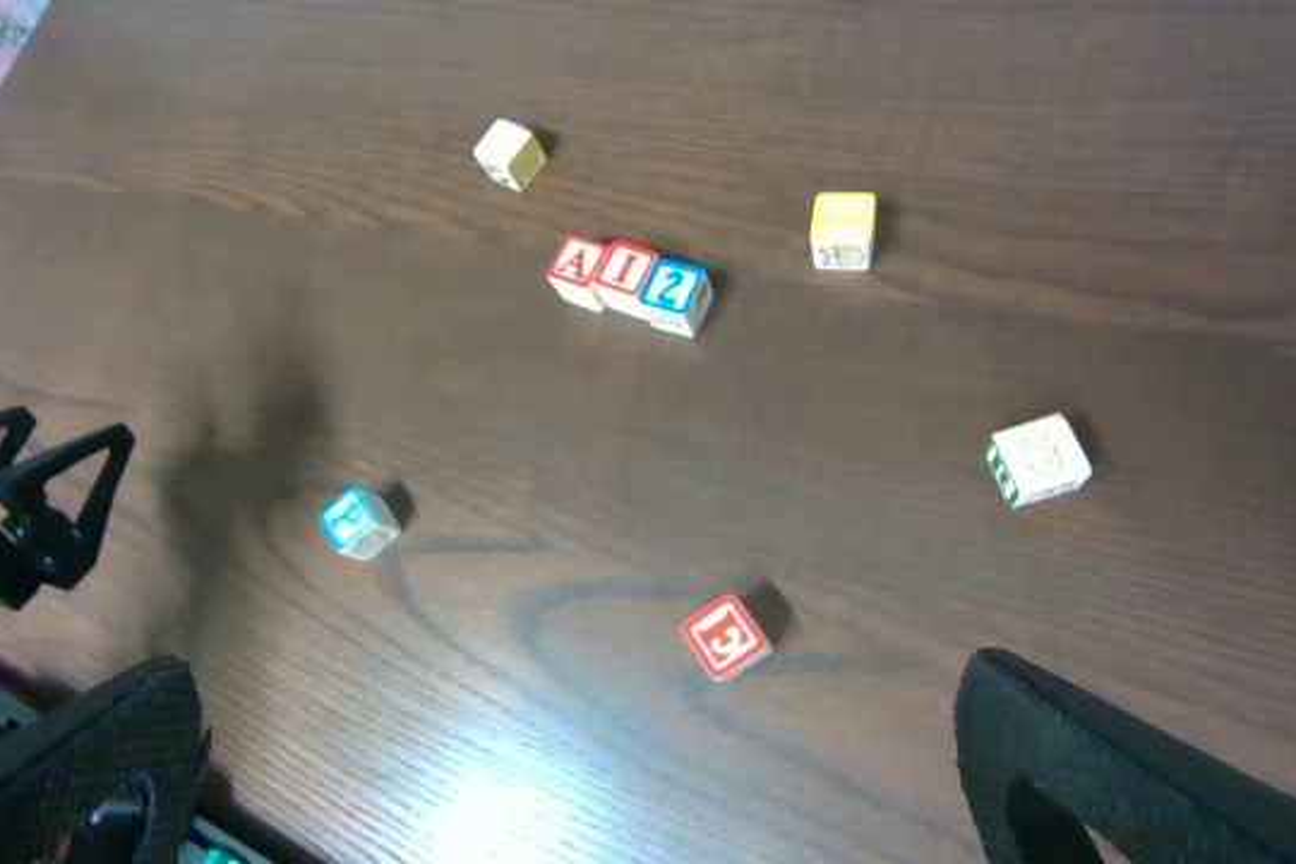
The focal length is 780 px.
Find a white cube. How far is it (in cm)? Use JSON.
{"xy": [1040, 466], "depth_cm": 33.9}
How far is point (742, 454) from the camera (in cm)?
41.7
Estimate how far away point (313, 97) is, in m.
0.64
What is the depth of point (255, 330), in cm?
57.4
